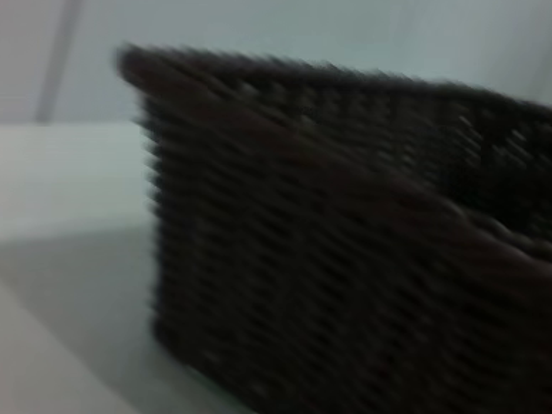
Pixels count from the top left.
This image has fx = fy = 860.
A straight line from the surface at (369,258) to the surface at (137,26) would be 362 millimeters long.
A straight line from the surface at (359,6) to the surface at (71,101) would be 291 millimeters long.
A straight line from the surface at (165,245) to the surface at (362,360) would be 108 millimeters long.
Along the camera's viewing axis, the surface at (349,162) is 310 millimeters out.
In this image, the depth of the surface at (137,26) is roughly 621 millimeters.
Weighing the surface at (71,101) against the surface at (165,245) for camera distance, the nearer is the surface at (165,245).
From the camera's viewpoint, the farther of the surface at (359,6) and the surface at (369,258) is the surface at (359,6).
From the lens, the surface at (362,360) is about 343 millimeters away.
